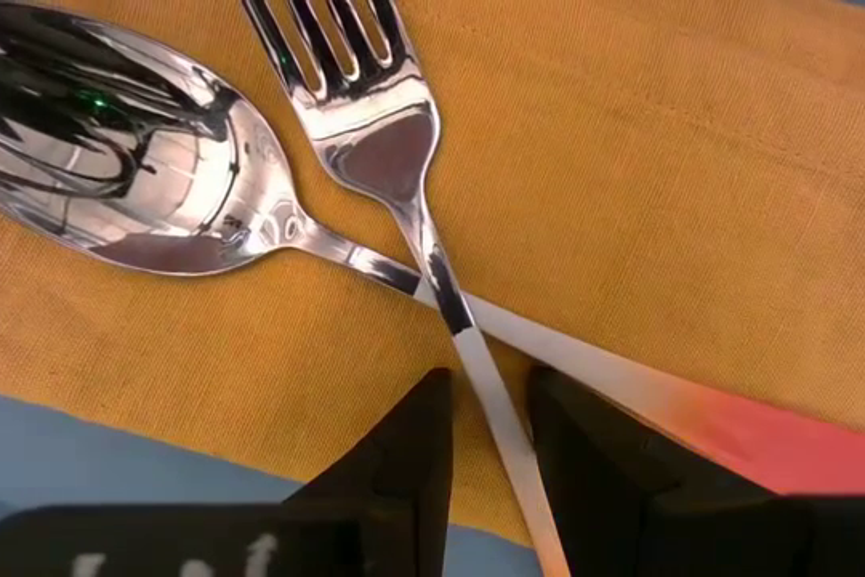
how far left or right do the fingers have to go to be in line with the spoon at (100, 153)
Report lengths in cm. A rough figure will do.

7cm left

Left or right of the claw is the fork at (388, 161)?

left

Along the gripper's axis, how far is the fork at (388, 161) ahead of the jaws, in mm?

7mm

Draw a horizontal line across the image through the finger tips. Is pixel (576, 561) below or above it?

below

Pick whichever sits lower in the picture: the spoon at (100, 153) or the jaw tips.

the jaw tips

